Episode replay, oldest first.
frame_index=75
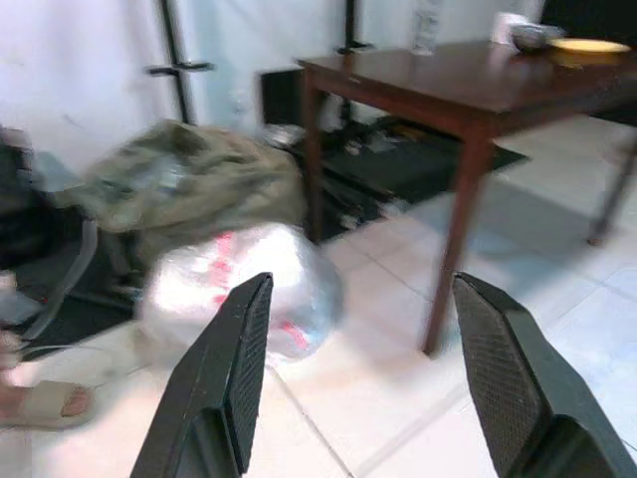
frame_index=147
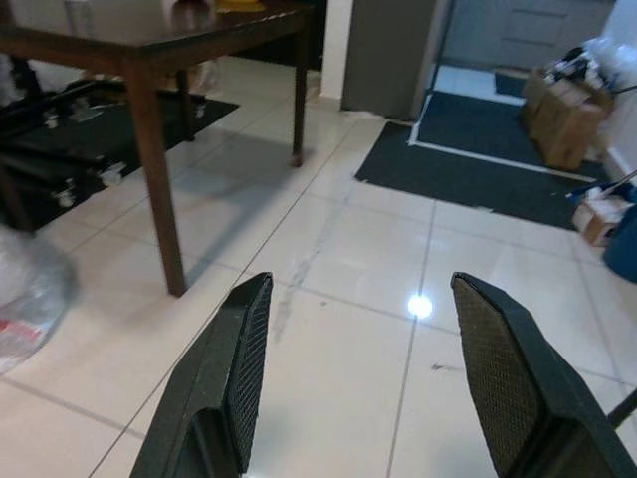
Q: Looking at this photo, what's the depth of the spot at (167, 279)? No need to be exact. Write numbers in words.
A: forty-five inches
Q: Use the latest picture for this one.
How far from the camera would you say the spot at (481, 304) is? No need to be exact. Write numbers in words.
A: four inches
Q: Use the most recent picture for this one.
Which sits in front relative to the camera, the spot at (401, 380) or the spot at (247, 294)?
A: the spot at (247, 294)
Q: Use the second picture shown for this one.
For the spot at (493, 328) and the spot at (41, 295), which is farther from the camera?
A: the spot at (41, 295)
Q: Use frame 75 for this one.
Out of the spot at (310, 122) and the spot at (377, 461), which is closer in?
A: the spot at (377, 461)
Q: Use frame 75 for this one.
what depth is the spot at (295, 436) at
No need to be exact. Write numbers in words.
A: thirty-seven inches
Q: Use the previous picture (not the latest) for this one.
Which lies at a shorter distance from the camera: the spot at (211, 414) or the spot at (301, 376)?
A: the spot at (211, 414)
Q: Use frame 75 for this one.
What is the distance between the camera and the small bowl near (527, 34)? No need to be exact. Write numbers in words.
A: fifty-one inches
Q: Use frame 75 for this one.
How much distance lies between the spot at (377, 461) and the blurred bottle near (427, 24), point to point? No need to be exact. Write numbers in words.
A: forty-seven inches
